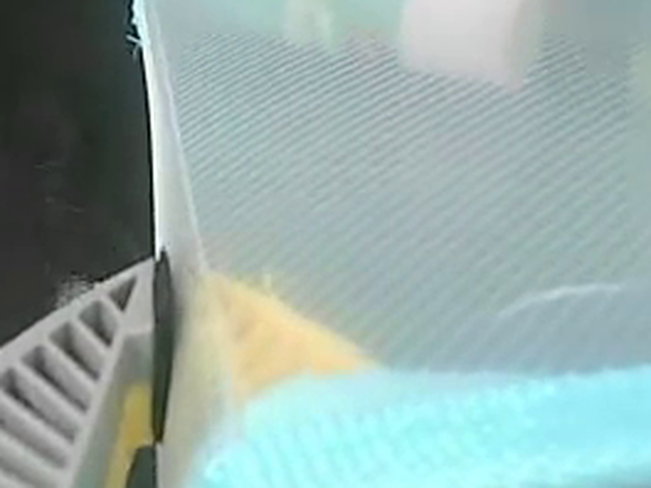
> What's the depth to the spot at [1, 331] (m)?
0.285 m
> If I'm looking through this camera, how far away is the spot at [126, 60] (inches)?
11.0 in
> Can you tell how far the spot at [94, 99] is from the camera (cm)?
27.9 cm
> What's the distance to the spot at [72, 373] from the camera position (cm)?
11.6 cm
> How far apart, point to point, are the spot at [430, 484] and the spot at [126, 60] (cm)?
20.4 cm
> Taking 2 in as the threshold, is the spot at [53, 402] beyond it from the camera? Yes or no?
Yes
